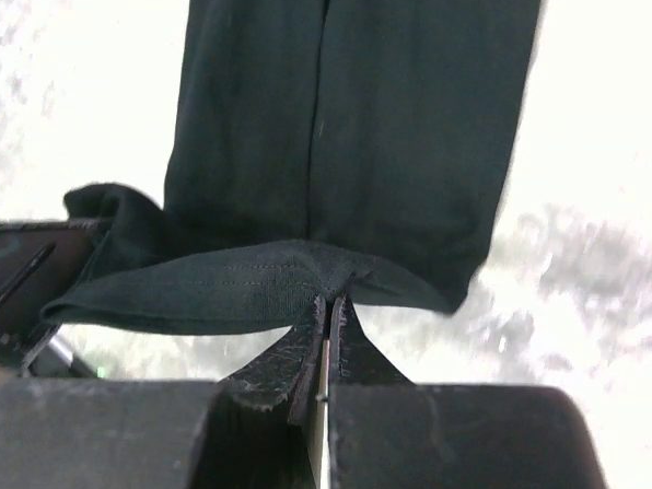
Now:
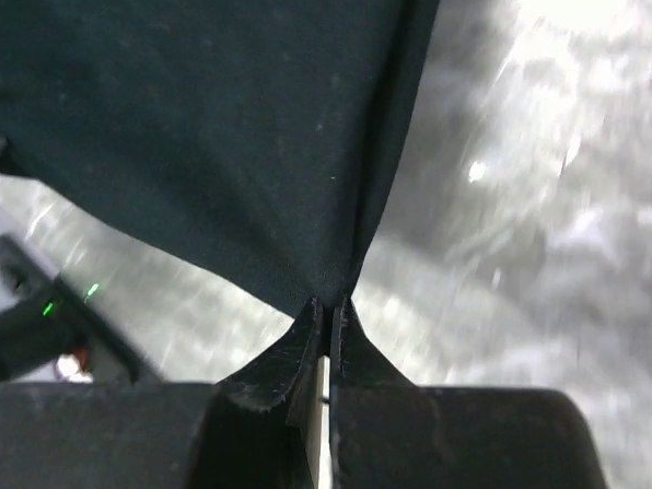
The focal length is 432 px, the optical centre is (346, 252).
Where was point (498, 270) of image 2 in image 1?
[503, 338]
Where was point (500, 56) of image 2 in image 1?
[503, 207]
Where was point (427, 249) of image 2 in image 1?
[452, 326]
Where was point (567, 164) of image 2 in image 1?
[544, 271]
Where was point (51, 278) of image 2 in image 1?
[67, 364]
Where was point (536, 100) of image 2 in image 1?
[525, 233]
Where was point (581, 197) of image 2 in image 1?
[553, 291]
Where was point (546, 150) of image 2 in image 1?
[531, 262]
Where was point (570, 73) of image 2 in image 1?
[544, 220]
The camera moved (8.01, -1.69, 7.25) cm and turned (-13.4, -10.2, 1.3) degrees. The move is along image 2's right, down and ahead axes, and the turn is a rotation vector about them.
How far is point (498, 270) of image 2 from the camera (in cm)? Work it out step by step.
In image 1: (503, 338)
Lens distortion: small
Without the rotation = (503, 338) rotated by (13.4, 10.2, -1.3) degrees = (594, 234)
Parallax in x = 594 - 498 = 96 px
Pixels from centre = 594 - 346 = 248 px
Depth = (focal length * move right - pixels from centre * move ahead) / parallax = (432 * 8.01 - 248 * 7.25) / 96 = (3460.32 - 1798) / 96 = 1662.32 / 96 = 17.3 cm
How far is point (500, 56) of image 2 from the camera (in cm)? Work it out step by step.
In image 1: (503, 207)
Lens distortion: small
Without the rotation = (503, 207) rotated by (13.4, 10.2, -1.3) degrees = (608, 86)
Parallax in x = 608 - 500 = 108 px
Pixels from centre = 608 - 346 = 262 px
Depth = (focal length * move right - pixels from centre * move ahead) / parallax = (432 * 8.01 - 262 * 7.25) / 108 = (3460.32 - 1899.5) / 108 = 1560.82 / 108 = 14.5 cm
